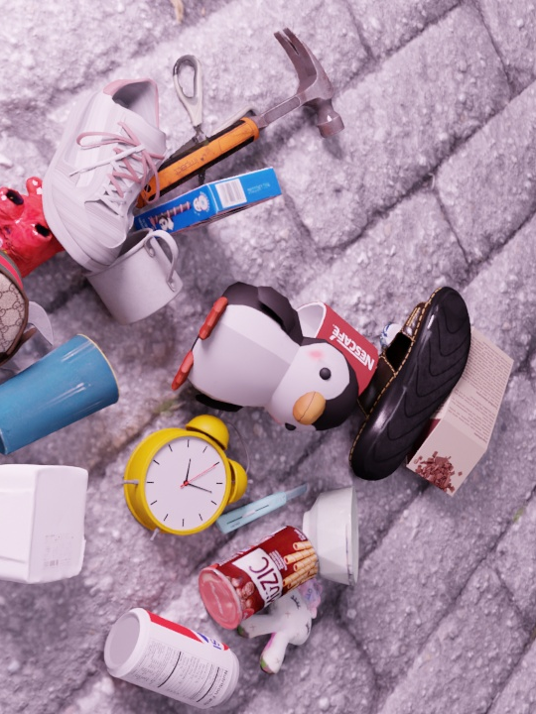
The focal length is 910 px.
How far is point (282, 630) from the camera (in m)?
1.042
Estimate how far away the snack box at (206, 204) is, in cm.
95.0
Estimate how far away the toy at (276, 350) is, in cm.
98.8
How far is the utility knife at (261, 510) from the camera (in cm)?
106.4
